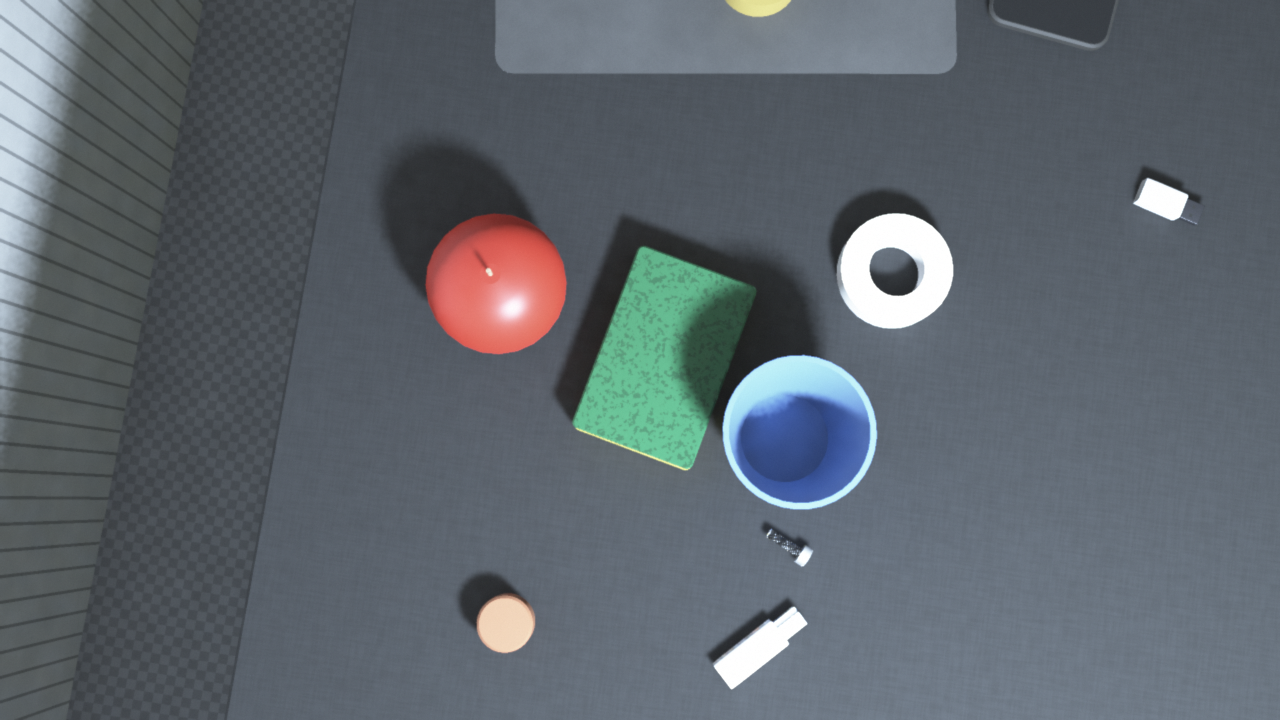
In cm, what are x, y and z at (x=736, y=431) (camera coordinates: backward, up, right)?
(-78.9, -3.9, 5.3)

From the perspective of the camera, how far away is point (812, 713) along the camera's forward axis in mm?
808

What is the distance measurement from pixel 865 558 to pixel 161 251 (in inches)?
37.40

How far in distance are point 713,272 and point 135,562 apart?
896 millimetres

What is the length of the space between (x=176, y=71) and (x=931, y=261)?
95.1 cm

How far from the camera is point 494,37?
845mm

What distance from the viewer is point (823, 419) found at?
2.691 feet

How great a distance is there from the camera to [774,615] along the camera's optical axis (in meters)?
0.813

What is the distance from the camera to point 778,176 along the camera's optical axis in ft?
2.749

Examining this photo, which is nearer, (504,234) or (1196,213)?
(504,234)

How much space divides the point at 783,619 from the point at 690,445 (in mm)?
111

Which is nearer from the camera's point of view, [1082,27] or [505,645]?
[505,645]

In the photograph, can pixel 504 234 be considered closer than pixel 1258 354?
Yes

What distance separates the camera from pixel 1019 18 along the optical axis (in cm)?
84.0

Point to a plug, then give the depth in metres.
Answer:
[758,647], 0.800 metres

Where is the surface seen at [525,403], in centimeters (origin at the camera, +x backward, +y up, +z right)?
(-82.4, -2.5, -6.6)

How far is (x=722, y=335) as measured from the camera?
804 millimetres

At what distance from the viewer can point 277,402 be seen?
1.480m
